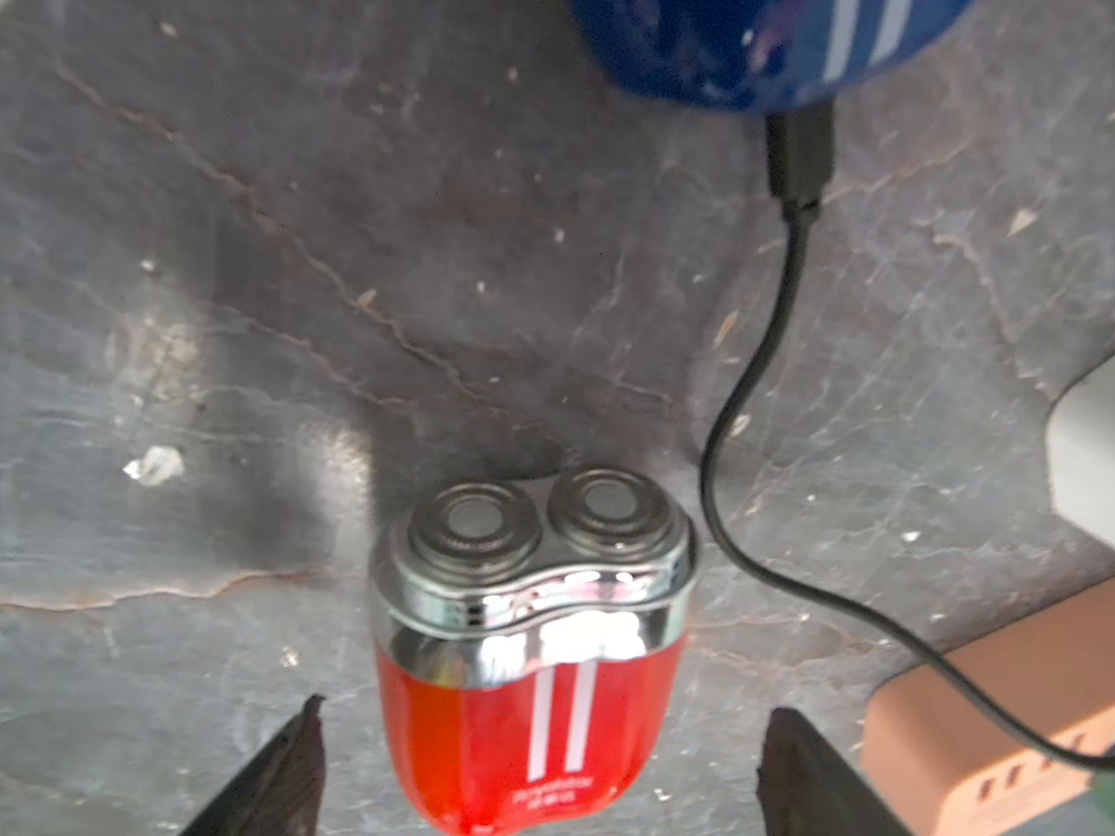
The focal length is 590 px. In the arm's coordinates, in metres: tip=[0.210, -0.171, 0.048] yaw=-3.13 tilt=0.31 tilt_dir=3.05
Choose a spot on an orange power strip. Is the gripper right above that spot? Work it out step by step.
Orange power strip: at (1092, 667)
Going straight down, the gripper lands at: (537, 748)
Gap right in the picture ≈ 0.177 m
Gap up in the picture ≈ -0.054 m (measured parallel to the ground, though from here the point appears above the landing spot)
Picture right, in the arm's axes = (cos(yaw), sin(yaw)) = (cos(-3.13), sin(-3.13)) = (-1.000, -0.012)
Picture up, in the arm's axes = (-sin(yaw), cos(yaw)) = (0.012, -1.000)
Move = gap right × picture right + gap up × picture up = 0.177 × (-1.000, -0.012) + (-0.054) × (0.012, -1.000) = (-0.178, 0.052) m
Goal = tip + move = (0.210, -0.171) + (-0.178, 0.052) = (0.032, -0.119) m
Length of the move = √((-0.178)² + 0.052²) = 0.185 m
Lined up (within 0.02 m)? 0.185 ≥ 0.02, so no
